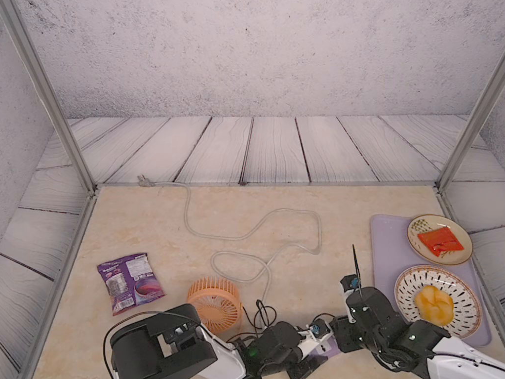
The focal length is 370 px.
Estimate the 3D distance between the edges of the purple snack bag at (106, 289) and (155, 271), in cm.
13.0
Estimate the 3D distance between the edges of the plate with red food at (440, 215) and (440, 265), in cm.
15.7
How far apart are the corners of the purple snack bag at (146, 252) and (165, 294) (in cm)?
14.1
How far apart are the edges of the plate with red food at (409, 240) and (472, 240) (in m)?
0.169
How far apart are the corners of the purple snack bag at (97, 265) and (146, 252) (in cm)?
13.4
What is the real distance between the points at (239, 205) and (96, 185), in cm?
49.9
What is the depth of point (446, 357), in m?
0.550
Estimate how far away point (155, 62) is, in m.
0.956
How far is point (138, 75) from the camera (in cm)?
98.4
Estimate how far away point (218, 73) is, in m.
0.981
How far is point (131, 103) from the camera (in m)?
1.046
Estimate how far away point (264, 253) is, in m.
1.064
